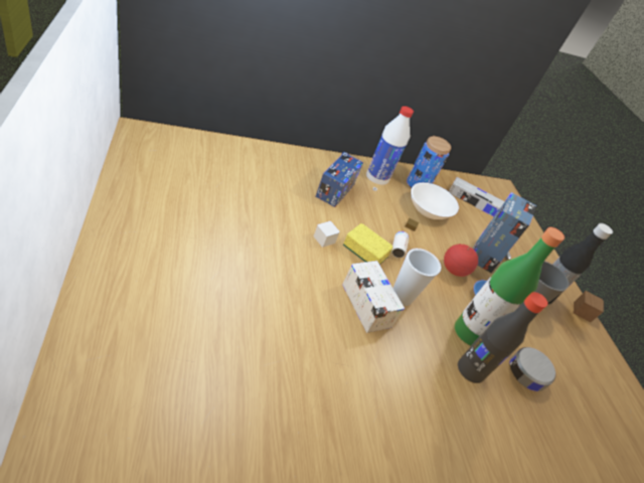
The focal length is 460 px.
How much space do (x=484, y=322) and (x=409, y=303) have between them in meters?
0.157

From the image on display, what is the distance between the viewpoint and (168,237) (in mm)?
948

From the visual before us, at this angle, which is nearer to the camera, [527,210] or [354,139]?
[527,210]

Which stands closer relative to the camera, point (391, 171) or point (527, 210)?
point (527, 210)

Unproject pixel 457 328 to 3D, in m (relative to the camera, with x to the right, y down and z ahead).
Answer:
(0.285, 0.183, 0.975)

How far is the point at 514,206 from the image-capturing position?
1072 millimetres

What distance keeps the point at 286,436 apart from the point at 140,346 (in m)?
0.281

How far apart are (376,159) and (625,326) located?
186.3 centimetres

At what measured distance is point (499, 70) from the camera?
139.6 centimetres

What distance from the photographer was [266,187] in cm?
114.6

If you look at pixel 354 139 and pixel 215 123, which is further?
pixel 354 139

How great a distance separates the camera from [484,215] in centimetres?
132.2

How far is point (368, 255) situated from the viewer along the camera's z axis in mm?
1036

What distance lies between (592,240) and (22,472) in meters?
1.097

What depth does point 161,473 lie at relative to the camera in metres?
0.646

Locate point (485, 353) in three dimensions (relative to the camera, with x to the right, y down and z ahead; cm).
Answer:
(29.9, 20.5, 84.4)

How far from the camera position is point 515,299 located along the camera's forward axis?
853 mm
